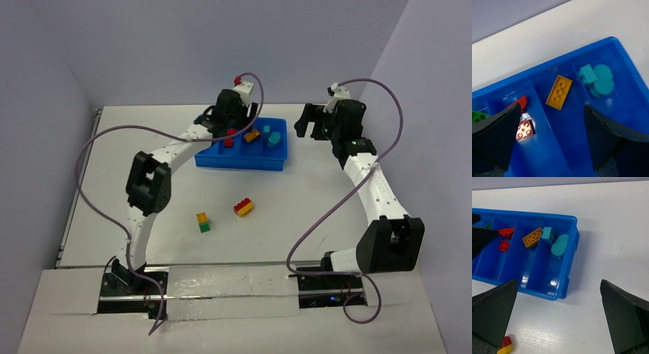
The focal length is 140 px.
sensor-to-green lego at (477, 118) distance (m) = 0.27
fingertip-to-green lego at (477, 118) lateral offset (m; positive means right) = -0.15
